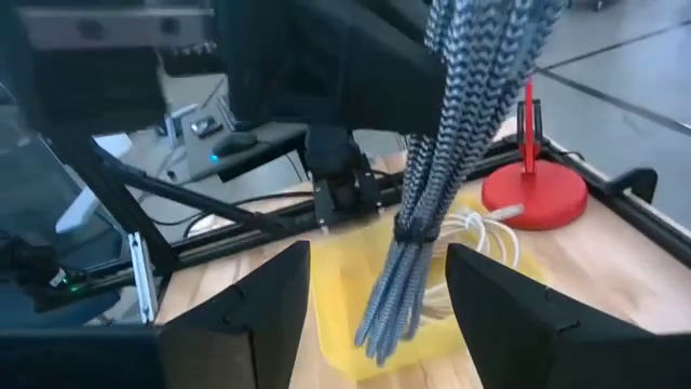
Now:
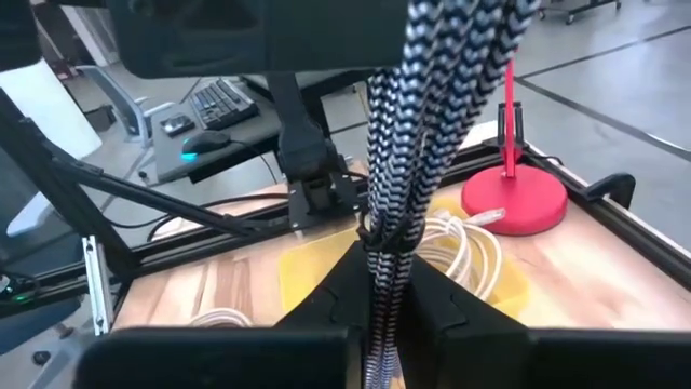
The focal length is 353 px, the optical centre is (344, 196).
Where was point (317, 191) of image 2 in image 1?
[342, 189]
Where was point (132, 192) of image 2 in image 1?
[173, 193]
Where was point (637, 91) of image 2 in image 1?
[671, 78]
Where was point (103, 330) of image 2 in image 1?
[149, 318]
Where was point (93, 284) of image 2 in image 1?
[139, 277]
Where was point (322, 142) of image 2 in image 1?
[346, 142]
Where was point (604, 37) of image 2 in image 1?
[635, 23]
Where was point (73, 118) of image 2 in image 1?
hidden
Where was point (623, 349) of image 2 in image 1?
on the gripper
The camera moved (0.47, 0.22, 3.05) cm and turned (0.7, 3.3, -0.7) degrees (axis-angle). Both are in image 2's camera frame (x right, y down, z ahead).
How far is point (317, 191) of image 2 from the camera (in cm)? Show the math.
Same point in image 1: (342, 189)
Lens distortion: small
Without the rotation = (342, 189) rotated by (-0.7, -3.3, 0.7) degrees = (322, 193)
Parallax in x = 322 - 317 = 5 px, too small to triangulate
Depth: about 60.3 cm
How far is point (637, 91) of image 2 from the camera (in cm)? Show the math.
Same point in image 1: (671, 78)
Lens distortion: small
Without the rotation = (671, 78) rotated by (-0.7, -3.3, 0.7) degrees = (635, 92)
Parallax in x = 635 - 637 = -2 px, too small to triangulate
Depth: about 254.5 cm
